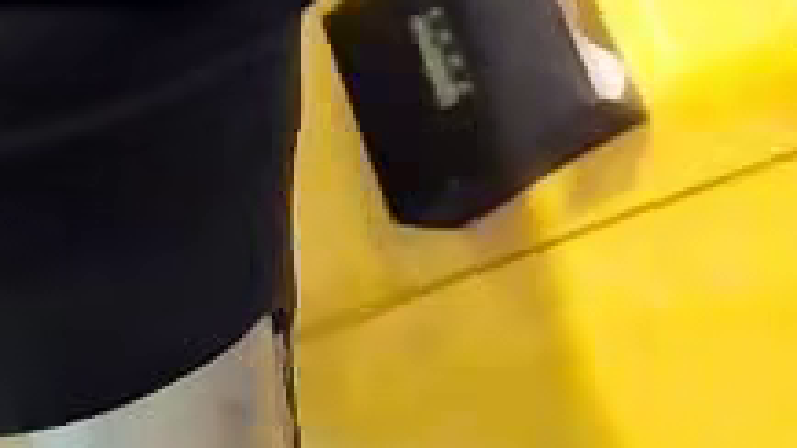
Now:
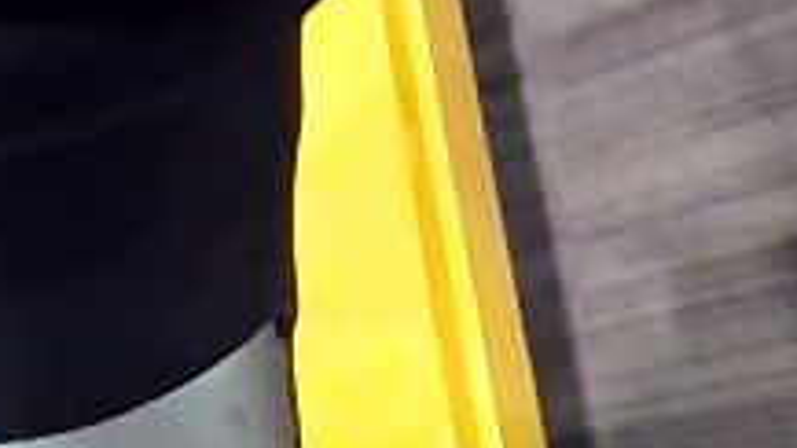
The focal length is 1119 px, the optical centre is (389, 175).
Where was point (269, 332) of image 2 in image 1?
on the gripper
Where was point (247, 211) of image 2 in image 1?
on the gripper
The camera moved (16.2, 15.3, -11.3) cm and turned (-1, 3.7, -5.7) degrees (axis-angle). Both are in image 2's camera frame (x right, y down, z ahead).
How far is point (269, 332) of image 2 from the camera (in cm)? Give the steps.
Match in image 1: it moves with the camera, so can't triangulate
Estimated depth ~ 7.3 cm
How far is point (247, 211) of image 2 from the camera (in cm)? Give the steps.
Match in image 1: it moves with the camera, so can't triangulate
Estimated depth ~ 6.8 cm
